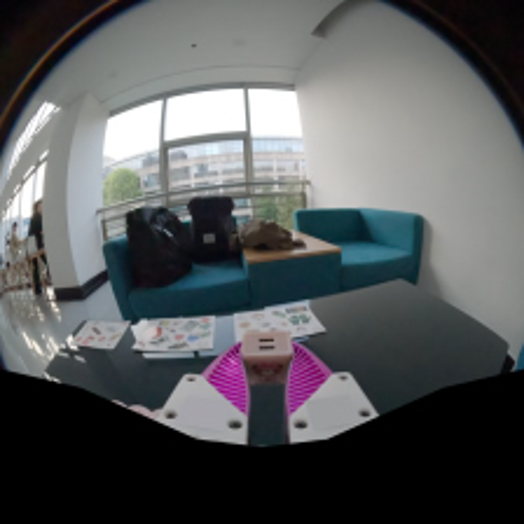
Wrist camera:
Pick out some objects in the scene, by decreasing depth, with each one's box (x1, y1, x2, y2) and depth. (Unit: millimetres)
1. teal sofa: [103, 208, 423, 323]; 1330 mm
2. black backpack: [187, 196, 239, 262]; 1257 mm
3. brown bag: [239, 220, 304, 250]; 992 mm
4. wooden side table: [243, 232, 342, 306]; 915 mm
5. black backpack: [126, 206, 192, 288]; 873 mm
6. sticker sheet: [234, 311, 281, 344]; 527 mm
7. sticker sheet: [264, 302, 325, 339]; 525 mm
8. sticker sheet: [133, 316, 215, 351]; 480 mm

